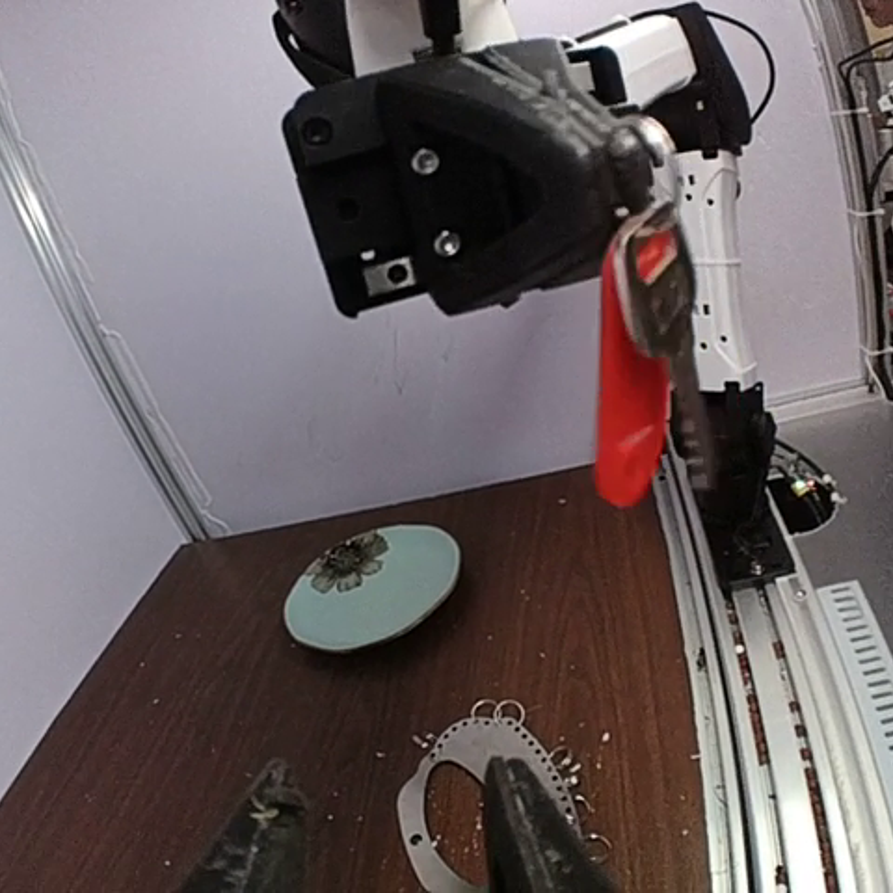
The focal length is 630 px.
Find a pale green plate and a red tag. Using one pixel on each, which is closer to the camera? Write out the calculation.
Pale green plate: at (382, 581), depth ≈ 66.7 cm
Red tag: at (635, 382), depth ≈ 9.5 cm
Comparison: 9.5 < 66.7
Answer: red tag
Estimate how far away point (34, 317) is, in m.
0.772
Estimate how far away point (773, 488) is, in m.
0.549
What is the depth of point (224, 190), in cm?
71.6
